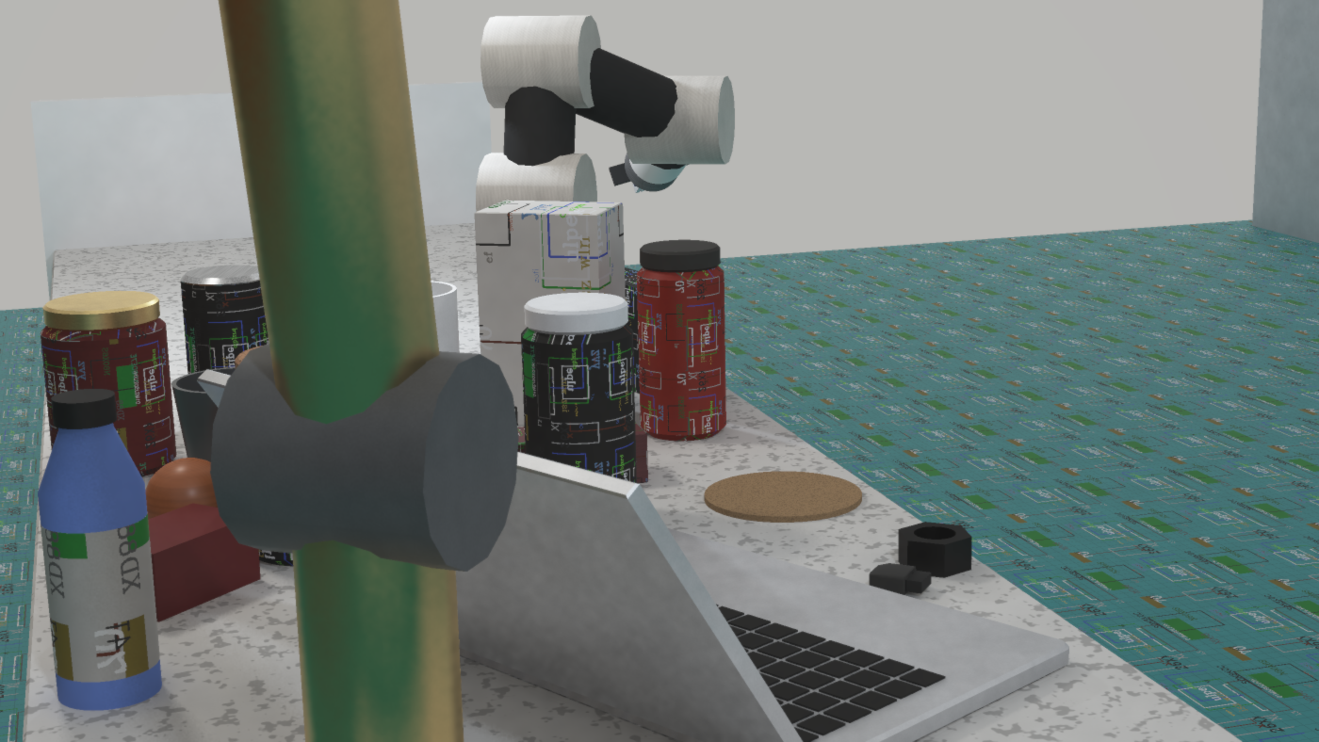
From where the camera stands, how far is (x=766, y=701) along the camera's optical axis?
0.806m

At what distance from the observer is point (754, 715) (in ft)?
2.676

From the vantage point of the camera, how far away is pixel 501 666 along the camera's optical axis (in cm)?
98.0

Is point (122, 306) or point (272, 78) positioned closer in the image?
point (272, 78)

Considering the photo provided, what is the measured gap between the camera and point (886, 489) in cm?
355.5

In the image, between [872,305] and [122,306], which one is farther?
[872,305]

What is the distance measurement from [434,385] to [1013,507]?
288.5cm

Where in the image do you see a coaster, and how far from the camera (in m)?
(783, 496), 1.262 m

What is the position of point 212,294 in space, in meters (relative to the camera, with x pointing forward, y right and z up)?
(1.435, -0.335, 0.057)

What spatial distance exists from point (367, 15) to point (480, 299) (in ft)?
2.800

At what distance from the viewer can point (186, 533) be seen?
3.591 ft

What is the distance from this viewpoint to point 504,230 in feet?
4.725

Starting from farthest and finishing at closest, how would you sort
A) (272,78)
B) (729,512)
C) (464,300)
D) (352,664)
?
(464,300) → (729,512) → (352,664) → (272,78)

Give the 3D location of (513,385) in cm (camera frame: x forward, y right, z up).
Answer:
(146.7, -11.1, -1.1)

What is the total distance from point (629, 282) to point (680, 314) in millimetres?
184

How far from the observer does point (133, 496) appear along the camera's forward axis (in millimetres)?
938

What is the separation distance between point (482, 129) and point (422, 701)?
1.857m

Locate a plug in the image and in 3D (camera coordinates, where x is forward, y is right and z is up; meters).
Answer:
[900,578], at (1.081, 0.136, -0.117)

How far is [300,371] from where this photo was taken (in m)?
0.644
